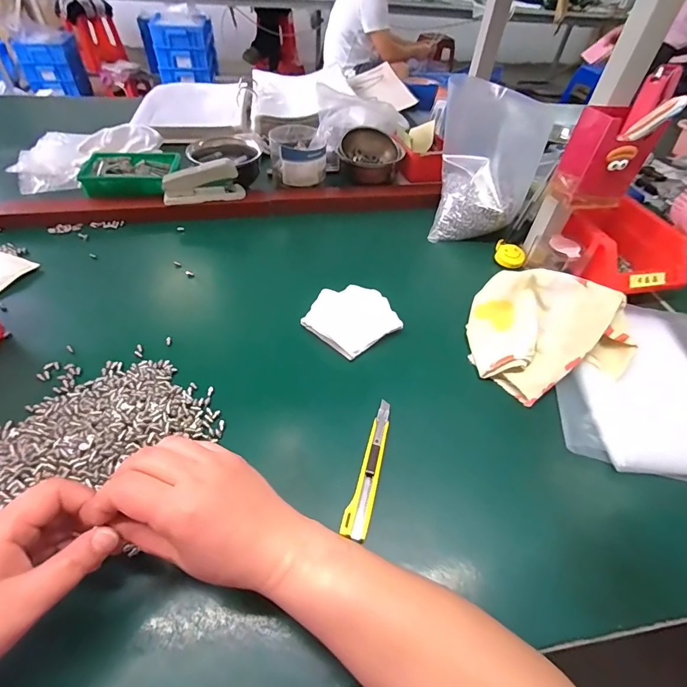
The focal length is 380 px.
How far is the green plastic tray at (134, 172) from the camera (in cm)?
64.1
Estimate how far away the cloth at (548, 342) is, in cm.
43.3
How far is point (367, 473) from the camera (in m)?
0.351
